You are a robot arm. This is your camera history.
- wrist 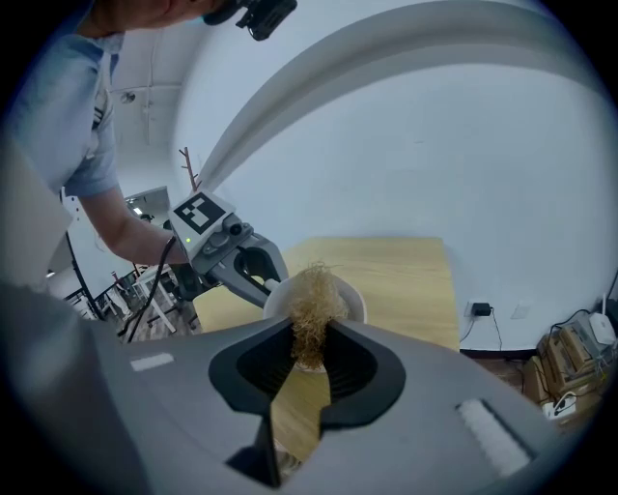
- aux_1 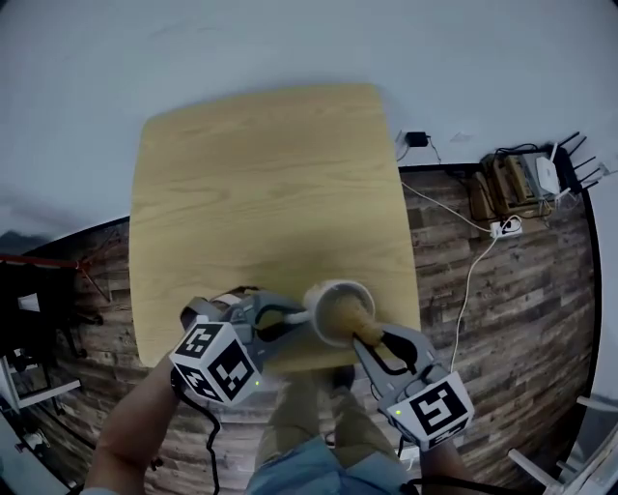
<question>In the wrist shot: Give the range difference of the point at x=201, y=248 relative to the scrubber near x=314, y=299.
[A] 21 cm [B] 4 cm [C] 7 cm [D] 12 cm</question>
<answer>C</answer>
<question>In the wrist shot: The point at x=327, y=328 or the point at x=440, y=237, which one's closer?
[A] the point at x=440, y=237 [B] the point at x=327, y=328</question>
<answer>B</answer>
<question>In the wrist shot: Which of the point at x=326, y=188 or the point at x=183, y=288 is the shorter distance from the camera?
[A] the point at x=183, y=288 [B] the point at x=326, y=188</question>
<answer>B</answer>
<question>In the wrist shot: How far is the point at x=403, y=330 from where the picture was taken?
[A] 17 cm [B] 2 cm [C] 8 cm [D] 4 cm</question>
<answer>A</answer>
